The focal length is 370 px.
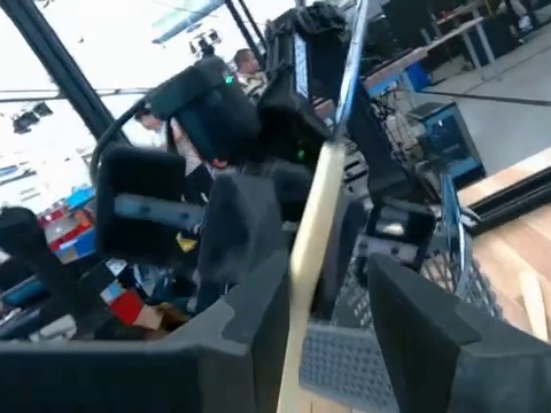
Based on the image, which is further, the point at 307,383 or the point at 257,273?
the point at 307,383

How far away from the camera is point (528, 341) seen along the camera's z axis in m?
0.058

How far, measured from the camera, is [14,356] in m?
0.036

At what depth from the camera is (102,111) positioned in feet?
1.903

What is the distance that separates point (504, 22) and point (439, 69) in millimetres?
939

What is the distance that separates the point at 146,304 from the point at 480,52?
184.60 inches

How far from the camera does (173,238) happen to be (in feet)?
0.643

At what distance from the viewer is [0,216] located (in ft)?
2.034

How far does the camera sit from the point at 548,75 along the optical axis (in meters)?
3.263

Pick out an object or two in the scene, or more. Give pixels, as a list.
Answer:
- handle (316, 230)

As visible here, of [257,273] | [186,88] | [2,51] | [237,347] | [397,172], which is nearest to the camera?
[237,347]

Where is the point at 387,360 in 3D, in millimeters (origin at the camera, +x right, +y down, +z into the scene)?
(27, 37, 89)

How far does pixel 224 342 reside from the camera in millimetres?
59

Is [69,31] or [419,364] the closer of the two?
[419,364]

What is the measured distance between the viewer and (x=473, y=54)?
4.425 m

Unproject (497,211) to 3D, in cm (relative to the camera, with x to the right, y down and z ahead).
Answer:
(34.9, 0.8, 56.5)

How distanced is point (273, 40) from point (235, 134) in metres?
0.193

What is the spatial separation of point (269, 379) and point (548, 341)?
39.9 centimetres
